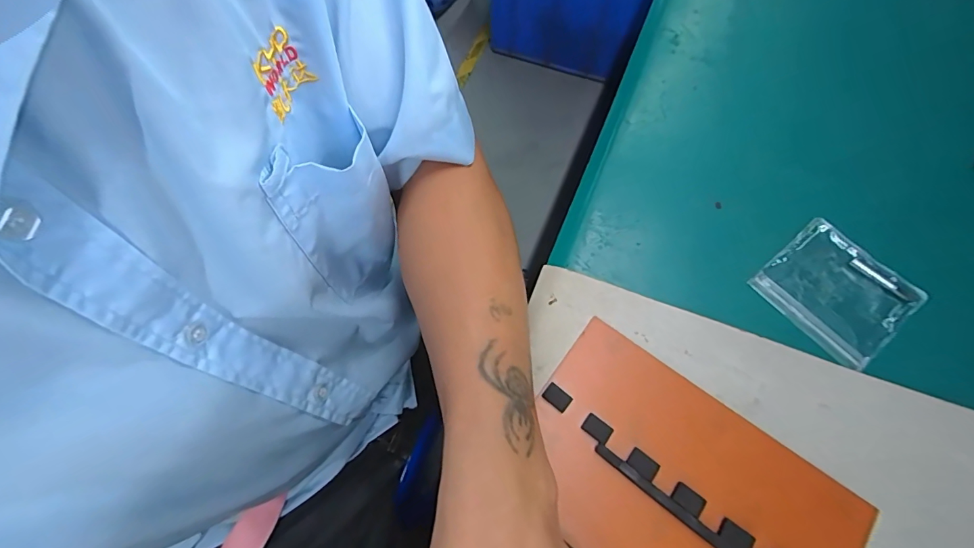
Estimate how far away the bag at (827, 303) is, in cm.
27.2
